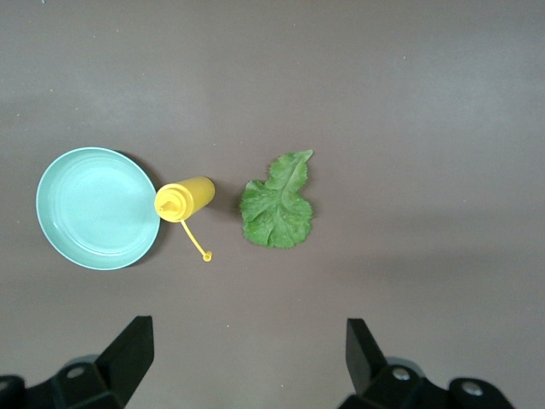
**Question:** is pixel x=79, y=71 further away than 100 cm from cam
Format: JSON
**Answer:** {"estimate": false}

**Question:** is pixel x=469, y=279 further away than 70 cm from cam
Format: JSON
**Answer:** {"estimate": false}

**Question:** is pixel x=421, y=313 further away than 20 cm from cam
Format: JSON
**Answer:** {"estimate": true}

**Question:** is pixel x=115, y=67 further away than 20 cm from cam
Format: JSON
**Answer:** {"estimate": true}

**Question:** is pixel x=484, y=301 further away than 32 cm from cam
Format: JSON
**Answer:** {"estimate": true}

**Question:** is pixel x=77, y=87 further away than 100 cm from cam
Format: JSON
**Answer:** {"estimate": false}

